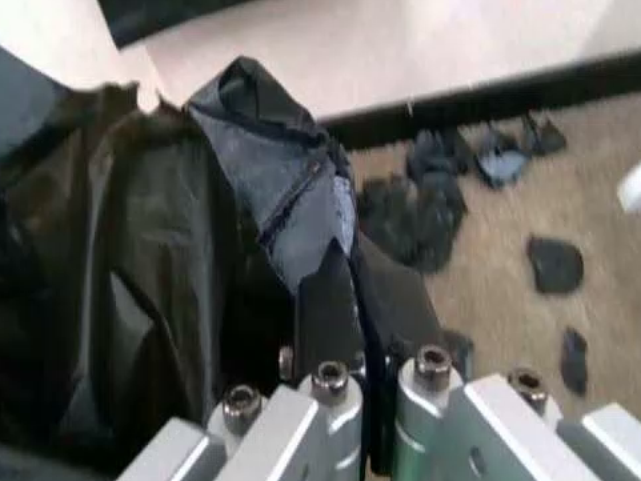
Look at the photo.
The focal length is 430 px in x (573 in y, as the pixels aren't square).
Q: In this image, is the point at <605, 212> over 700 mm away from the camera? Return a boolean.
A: false
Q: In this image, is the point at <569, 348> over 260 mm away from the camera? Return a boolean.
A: true
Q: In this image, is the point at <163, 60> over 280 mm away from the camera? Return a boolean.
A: true
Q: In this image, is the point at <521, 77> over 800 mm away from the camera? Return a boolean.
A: false
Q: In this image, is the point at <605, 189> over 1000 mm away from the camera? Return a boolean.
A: false
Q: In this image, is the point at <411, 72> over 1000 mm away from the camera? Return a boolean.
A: false
